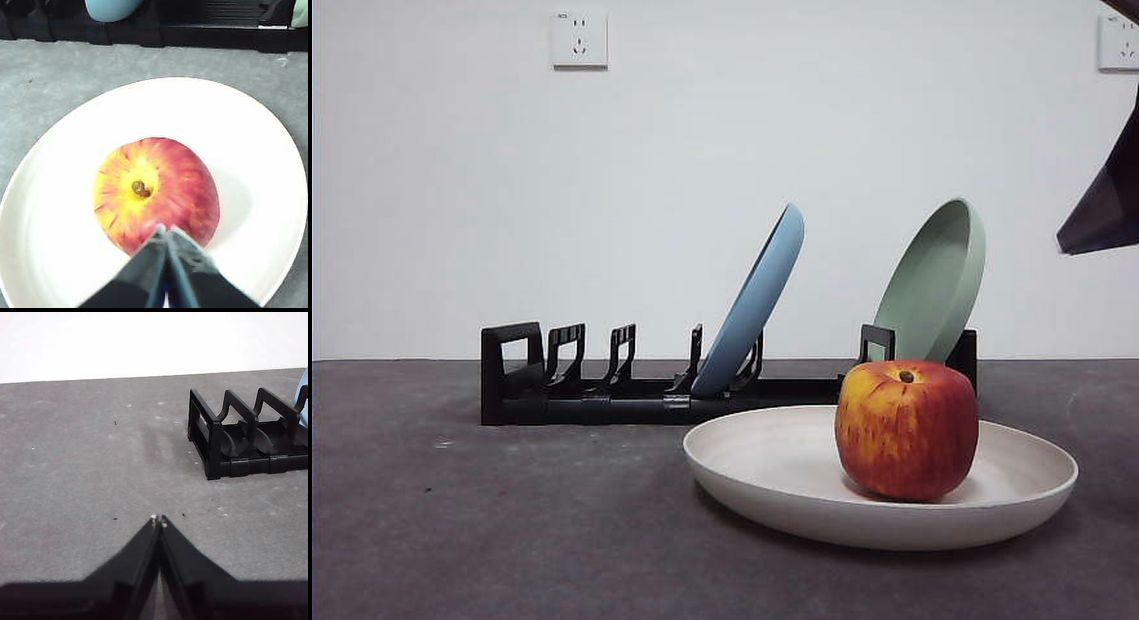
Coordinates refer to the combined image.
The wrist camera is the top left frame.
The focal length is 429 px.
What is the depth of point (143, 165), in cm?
23.2
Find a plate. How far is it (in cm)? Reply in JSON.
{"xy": [55, 206], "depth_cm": 30.8}
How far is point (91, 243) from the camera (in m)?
0.287
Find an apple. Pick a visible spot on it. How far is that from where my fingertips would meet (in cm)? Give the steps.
Where the fingertips would meet: at (167, 239), depth ≈ 13.4 cm
Apple: at (155, 192), depth ≈ 22.4 cm
Ahead = object depth − fingertip depth = 22.4 − 13.4 = 9.0 cm
Right of the fingertips ≈ -0.6 cm
Down from the fingertips ≈ -0.8 cm
Total distance = √(ahead² + right² + down²) = √(9.0² + (-0.6)² + (-0.8)²) = 9.1 cm
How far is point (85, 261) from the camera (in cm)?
28.0
